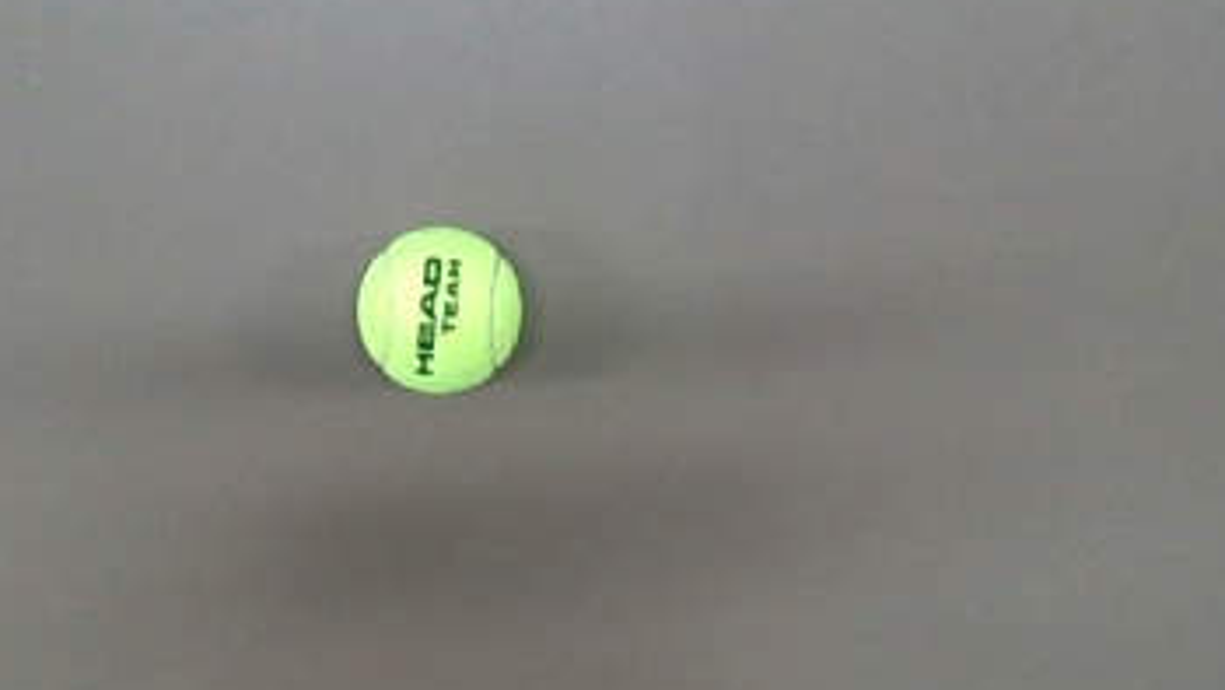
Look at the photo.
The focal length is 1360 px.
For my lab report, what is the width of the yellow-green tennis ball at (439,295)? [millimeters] 63 millimeters
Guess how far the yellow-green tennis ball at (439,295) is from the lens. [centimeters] 52.0 centimeters
